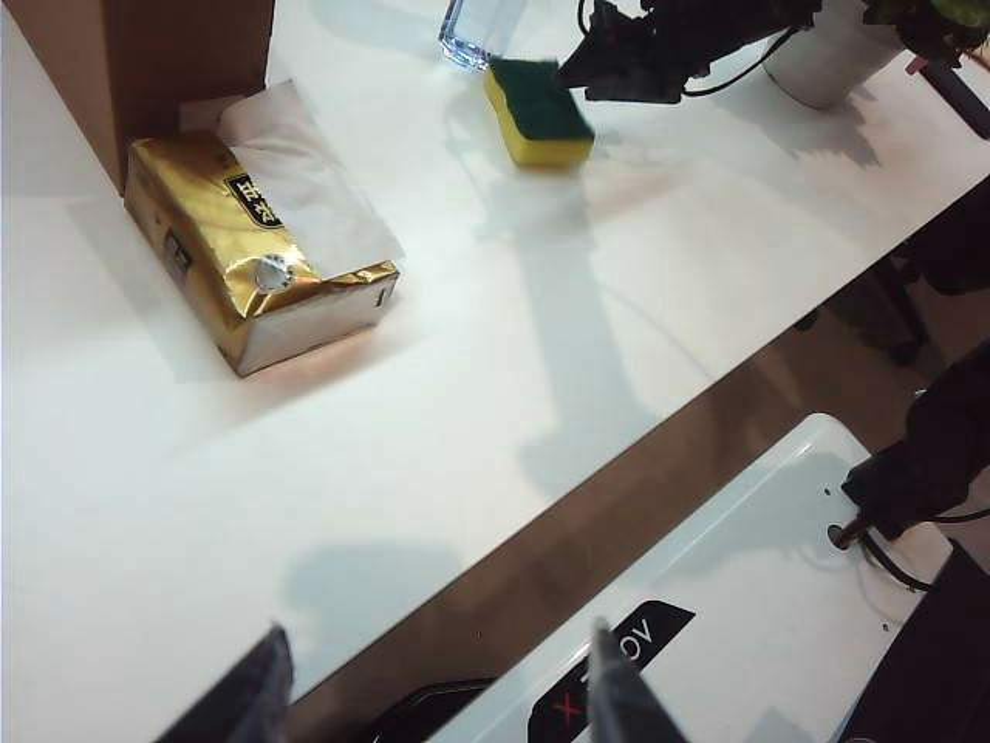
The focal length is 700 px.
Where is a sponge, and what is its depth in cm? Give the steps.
Position in the image: (537, 113)
Opposite edges: (509, 59), (564, 169)
Size in the image = √((564 - 509)² + (169 - 59)²) = 123 px
Physical size ≈ 11.0 cm
Depth = focal length · physical size / size in the image = 700 · 11.0 / 123 = 62.6 cm
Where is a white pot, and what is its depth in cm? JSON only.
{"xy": [836, 56], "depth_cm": 83.3}
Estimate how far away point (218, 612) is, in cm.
34.6
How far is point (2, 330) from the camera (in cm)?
37.2
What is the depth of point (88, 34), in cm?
36.7
